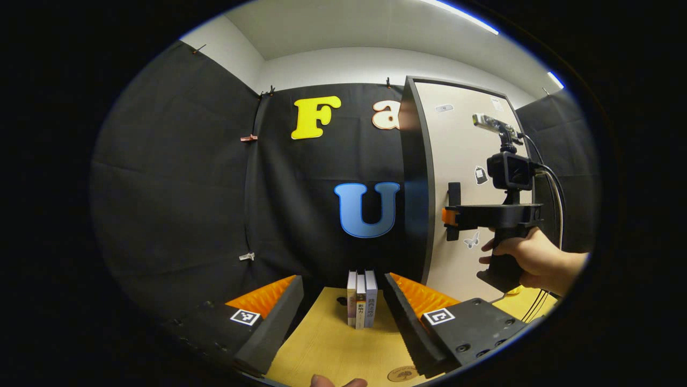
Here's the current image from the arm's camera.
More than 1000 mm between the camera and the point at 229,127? No.
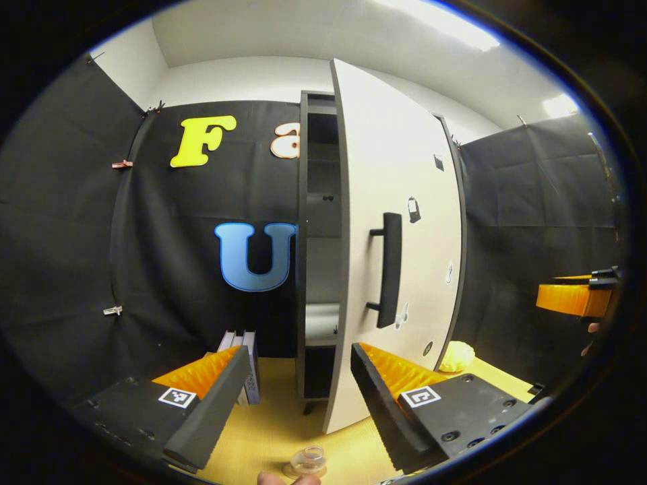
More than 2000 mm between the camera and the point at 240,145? No.
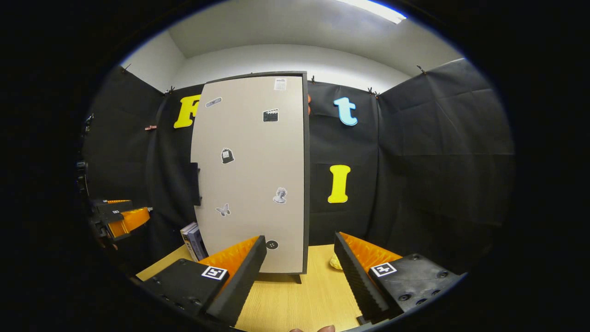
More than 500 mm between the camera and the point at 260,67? Yes.
